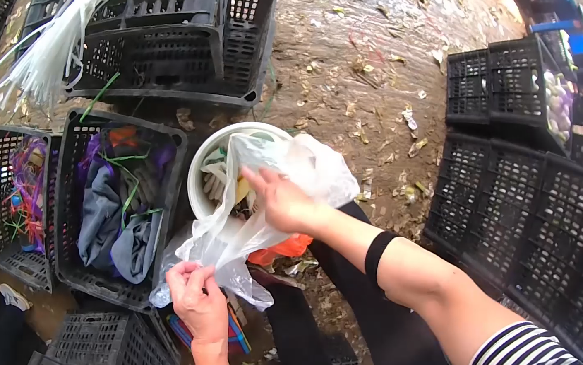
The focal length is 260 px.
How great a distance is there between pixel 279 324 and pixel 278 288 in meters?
0.155

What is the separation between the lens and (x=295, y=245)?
572mm

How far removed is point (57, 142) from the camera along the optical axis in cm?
39.2

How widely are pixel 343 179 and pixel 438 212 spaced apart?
0.683 metres

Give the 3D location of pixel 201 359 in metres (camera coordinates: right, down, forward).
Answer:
(-0.124, 0.248, 0.280)

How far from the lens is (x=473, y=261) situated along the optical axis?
0.664m

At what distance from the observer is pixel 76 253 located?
0.492 m

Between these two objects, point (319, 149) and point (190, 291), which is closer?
point (190, 291)

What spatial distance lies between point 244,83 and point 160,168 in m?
0.333

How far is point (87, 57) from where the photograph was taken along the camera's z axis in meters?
0.334

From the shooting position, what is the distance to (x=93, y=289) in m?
0.446

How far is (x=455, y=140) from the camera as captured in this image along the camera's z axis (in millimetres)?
802

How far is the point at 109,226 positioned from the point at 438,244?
108.4 centimetres

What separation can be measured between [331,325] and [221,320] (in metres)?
0.971

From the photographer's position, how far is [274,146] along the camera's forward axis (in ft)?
1.512

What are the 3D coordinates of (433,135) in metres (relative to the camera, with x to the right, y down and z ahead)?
(0.527, -0.184, 0.833)

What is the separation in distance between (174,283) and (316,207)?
0.758 ft

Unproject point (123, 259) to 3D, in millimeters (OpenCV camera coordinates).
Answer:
(-355, 155, 435)

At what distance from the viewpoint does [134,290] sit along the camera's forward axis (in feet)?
1.733
